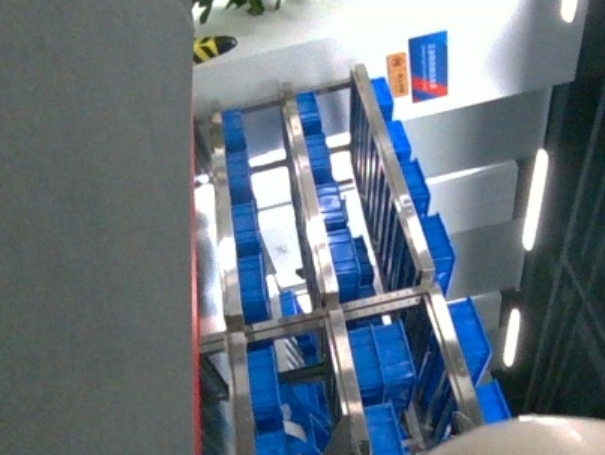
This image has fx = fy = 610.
> Is distance camera to the surface at column 29, row 72 smaller than 24 cm? Write 1 for yes and 0 for no.
0
> Can you tell if the surface at column 36, row 434 is more than 18 cm away from the camera? Write 1 for yes and 0 for no.
1
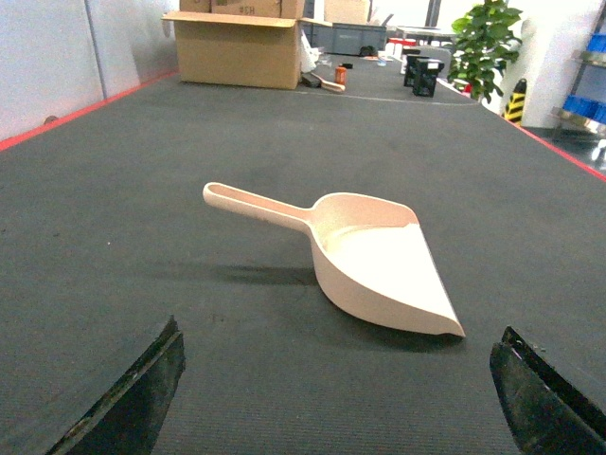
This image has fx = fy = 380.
> Is distance camera to the surface at column 42, row 228 smaller than 80 cm? Write 1 for yes and 0 for no.
1
> Can you tell if the surface at column 202, row 227 is more than 90 cm away from the camera? Write 1 for yes and 0 for no.
0
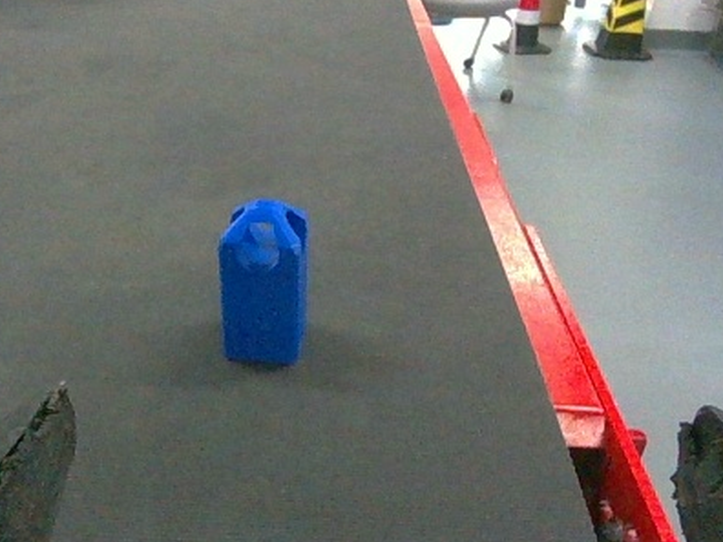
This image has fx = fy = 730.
> Is distance camera to the red edge strip at pixel column 513, row 274 smaller than 100 cm? Write 1 for yes and 0 for no.
1
> Can you tell if the surface at column 99, row 112 is more than 38 cm away from the camera? Write 1 for yes and 0 for no.
1
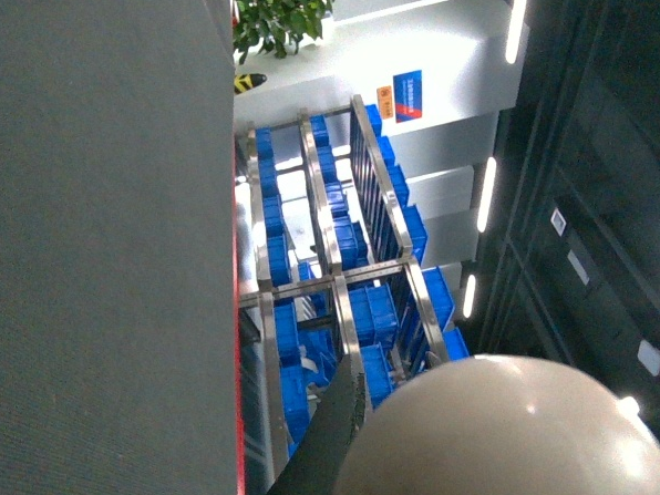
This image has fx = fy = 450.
> Is distance camera to the surface at column 83, row 116 smaller than 90 cm? Write 1 for yes and 0 for no.
1
> Can you tell if the surface at column 62, row 368 is more than 12 cm away from the camera? Write 1 for yes and 0 for no.
1
